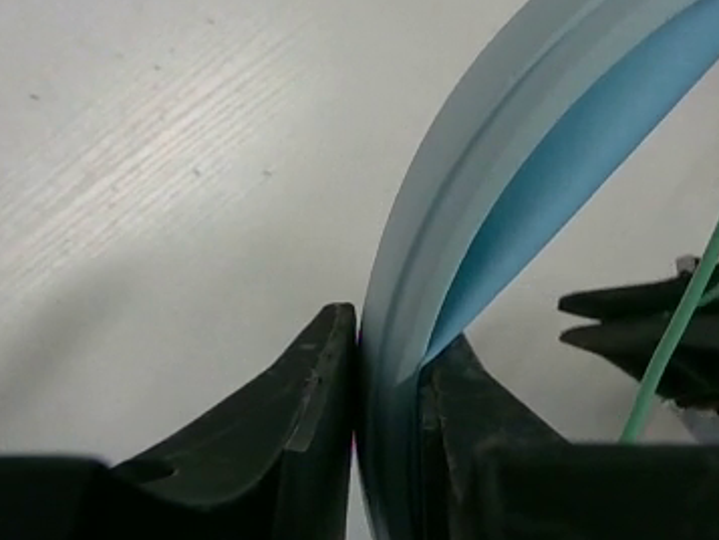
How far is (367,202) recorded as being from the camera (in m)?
0.494

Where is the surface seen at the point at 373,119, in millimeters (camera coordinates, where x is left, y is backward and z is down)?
(-9, -500, -96)

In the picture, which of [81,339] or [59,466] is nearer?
[59,466]

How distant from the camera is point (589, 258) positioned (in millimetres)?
576

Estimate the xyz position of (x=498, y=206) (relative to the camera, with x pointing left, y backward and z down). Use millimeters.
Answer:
(-20, -111, -9)

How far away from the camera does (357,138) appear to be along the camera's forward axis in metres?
0.494

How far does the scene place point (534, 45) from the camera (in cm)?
10.3

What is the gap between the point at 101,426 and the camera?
0.414 m

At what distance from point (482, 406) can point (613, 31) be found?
4.9 cm

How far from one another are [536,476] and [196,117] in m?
0.437

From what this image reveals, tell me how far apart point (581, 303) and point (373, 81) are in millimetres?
229

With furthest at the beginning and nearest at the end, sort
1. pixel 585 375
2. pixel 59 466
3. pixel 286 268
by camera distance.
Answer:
pixel 585 375 > pixel 286 268 > pixel 59 466

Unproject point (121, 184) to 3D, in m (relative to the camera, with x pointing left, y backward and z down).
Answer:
(0.126, -0.427, -0.046)

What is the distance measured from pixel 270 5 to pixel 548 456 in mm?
474

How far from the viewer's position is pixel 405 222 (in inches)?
4.53

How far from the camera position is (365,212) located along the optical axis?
493 mm

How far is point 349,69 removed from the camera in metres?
0.495

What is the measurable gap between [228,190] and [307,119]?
0.068 metres

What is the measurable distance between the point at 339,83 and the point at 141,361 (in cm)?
20.5

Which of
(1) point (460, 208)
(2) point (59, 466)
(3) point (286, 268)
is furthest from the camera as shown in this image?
(3) point (286, 268)

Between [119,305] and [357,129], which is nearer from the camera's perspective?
[119,305]

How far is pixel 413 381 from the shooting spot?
11.5 centimetres

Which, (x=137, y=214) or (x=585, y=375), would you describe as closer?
(x=137, y=214)
